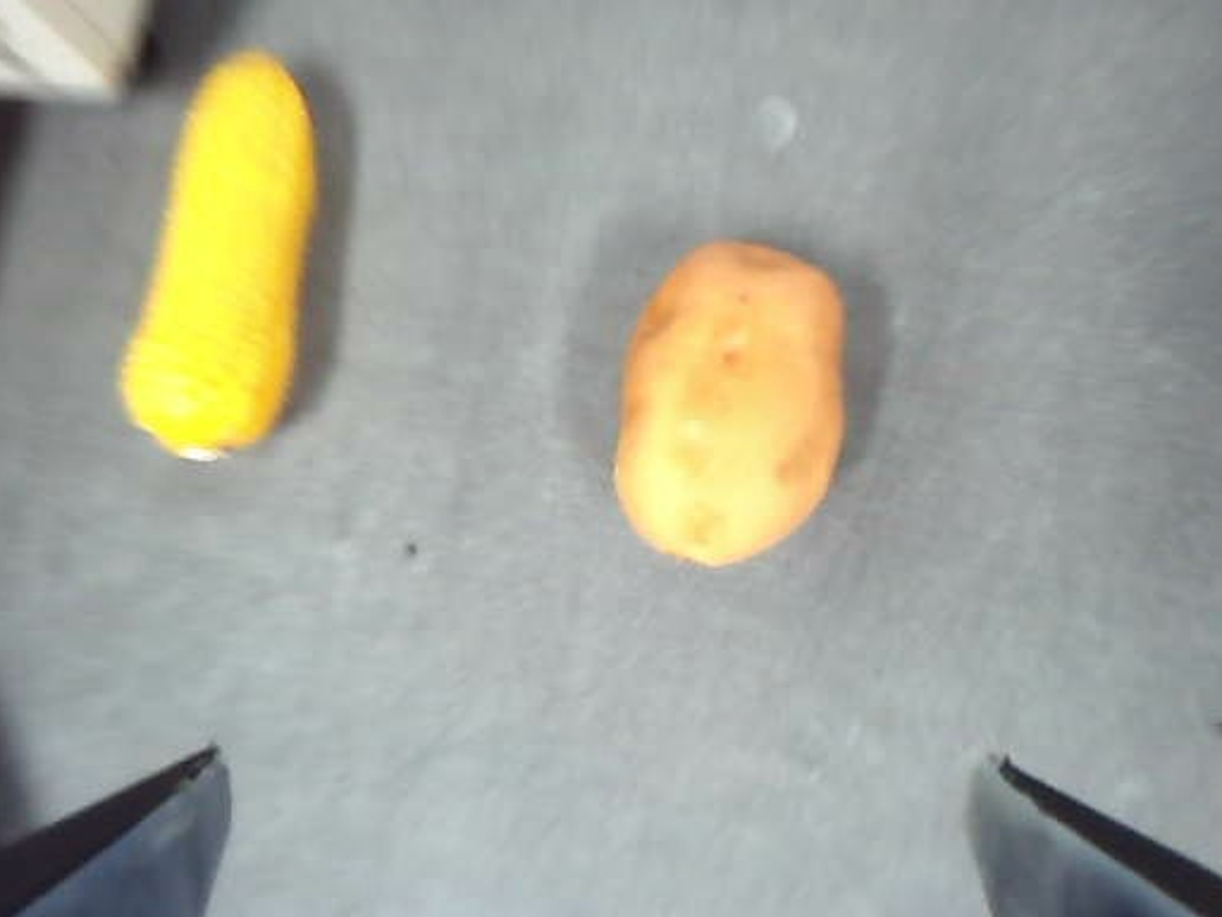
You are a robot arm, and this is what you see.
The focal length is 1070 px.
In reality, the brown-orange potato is 0.06 metres wide.
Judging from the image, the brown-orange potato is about 0.09 metres long.
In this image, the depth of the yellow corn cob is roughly 0.33 metres.
